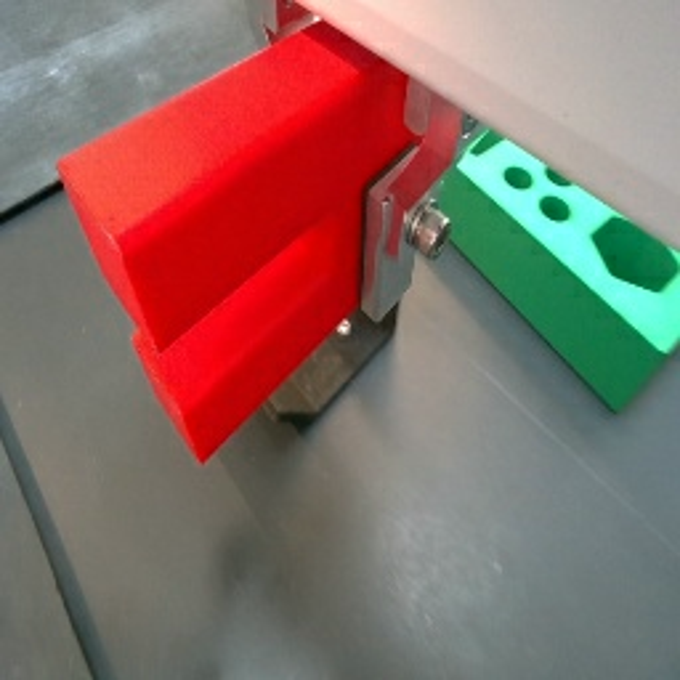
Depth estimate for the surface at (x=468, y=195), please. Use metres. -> 0.305 metres
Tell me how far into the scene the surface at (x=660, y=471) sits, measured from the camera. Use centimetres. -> 24.6 centimetres
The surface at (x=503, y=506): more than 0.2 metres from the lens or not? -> yes
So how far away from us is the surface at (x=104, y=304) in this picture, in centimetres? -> 30.9 centimetres
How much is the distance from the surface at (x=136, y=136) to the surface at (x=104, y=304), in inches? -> 10.1 inches
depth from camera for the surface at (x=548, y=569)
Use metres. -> 0.220 metres
